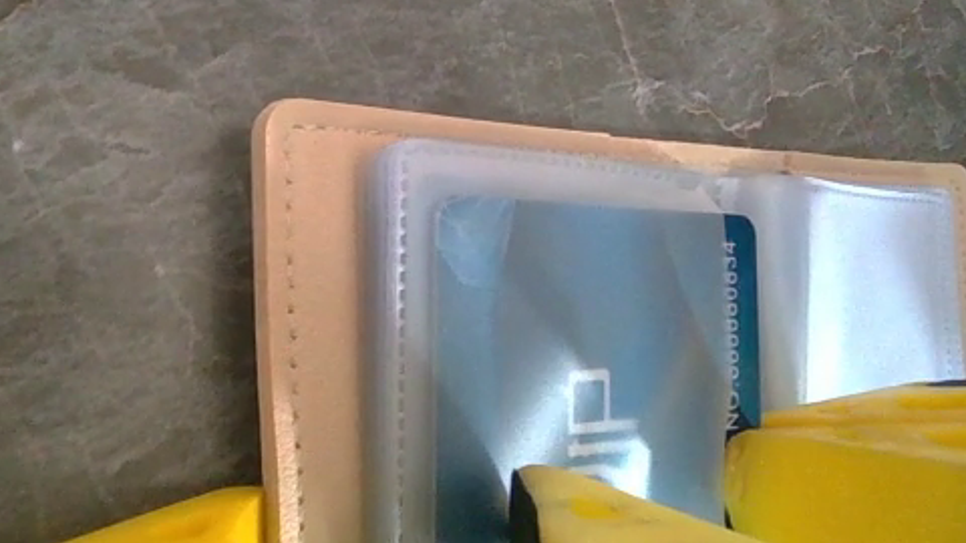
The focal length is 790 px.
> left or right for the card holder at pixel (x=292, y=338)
left
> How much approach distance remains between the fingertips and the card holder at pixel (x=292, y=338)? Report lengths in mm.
9
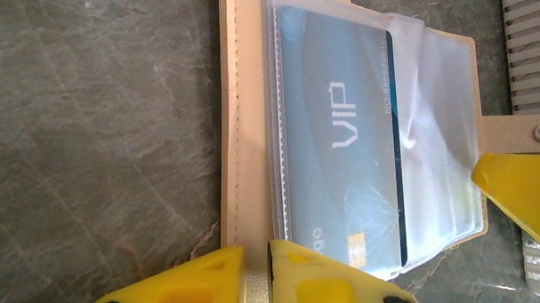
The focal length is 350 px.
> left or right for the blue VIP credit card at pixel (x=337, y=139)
right
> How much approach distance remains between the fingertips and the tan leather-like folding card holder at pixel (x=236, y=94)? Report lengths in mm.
19
